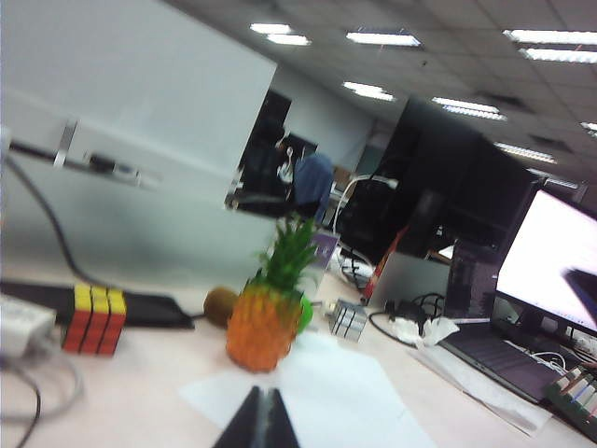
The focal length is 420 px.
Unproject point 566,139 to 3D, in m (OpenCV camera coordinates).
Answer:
(3.408, -1.121, 5.579)

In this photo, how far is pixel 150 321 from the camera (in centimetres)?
61.2

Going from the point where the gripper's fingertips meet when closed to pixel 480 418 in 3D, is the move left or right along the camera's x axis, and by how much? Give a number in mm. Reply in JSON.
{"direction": "right", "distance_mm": 312}

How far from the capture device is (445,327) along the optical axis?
39.10 inches

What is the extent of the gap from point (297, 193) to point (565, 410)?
9.503ft

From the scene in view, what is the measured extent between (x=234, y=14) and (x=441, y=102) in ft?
9.984

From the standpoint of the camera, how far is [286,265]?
604mm

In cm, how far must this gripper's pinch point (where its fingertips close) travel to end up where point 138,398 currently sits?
43.2

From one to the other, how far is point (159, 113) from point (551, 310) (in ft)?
4.445

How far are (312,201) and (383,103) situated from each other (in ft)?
10.998

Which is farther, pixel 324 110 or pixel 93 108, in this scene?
pixel 324 110

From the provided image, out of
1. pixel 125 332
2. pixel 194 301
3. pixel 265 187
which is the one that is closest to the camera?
pixel 125 332

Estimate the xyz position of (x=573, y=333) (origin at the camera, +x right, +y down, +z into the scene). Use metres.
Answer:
(1.069, 0.435, 1.705)

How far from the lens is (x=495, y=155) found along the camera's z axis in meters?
1.435

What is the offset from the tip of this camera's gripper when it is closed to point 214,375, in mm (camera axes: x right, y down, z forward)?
(-112, 159, 460)

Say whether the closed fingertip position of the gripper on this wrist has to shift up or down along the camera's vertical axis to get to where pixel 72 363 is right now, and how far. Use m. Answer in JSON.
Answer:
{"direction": "down", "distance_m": 0.114}

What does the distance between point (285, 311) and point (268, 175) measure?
7.002 ft

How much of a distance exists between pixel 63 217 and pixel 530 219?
1.271 m

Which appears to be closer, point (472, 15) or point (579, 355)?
point (579, 355)

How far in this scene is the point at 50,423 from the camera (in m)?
0.384

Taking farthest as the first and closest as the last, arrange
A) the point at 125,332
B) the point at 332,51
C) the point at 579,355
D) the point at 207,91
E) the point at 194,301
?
the point at 332,51, the point at 579,355, the point at 207,91, the point at 194,301, the point at 125,332

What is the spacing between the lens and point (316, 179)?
3.647m

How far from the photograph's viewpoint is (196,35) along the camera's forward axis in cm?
79.6

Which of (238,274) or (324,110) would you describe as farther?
(324,110)

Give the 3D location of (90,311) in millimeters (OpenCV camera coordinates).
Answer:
(-243, 97, 480)

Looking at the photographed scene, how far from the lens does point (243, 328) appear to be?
58.8 cm

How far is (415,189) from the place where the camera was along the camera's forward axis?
130.3cm
